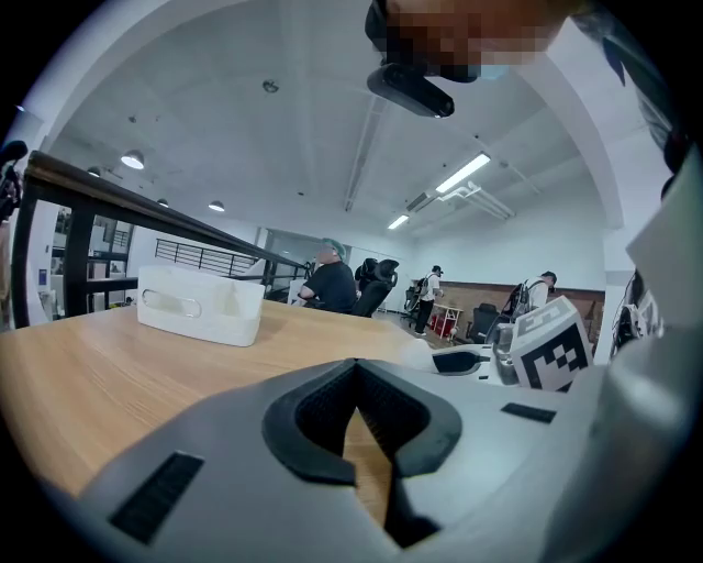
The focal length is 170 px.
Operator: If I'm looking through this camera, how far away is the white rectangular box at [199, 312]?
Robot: ~21.2 cm
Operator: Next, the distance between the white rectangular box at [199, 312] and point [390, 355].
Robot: ~39.5 cm
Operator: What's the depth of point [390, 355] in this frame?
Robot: ~36.7 cm
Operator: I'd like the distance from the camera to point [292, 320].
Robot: ~47.7 cm
